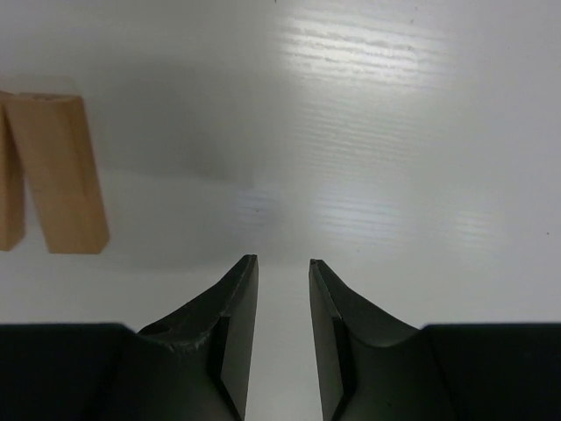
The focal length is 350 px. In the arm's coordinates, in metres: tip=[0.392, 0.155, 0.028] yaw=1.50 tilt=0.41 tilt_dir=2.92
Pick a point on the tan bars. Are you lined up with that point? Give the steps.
Tan bars: pixel (55, 171)
Going straight down, the gripper lands at: (275, 219)
Gap right in the image ~ -0.098 m
Gap up in the image ~ 0.036 m
Image right, in the arm's axes = (cos(yaw), sin(yaw)) = (cos(1.50), sin(1.50)) = (0.071, 0.997)
Image up, in the arm's axes = (-sin(yaw), cos(yaw)) = (-0.997, 0.071)
Move = gap right * image right + gap up * image up = -0.098 * (0.071, 0.997) + 0.036 * (-0.997, 0.071) = (-0.043, -0.095) m
Target = tip + move = (0.392, 0.155) + (-0.043, -0.095) = (0.349, 0.060) m
Length of the move = sqrt((-0.043)**2 + (-0.095)**2) = 0.104 m
Lined up (within 0.02 m)? 0.104 >= 0.02, so no
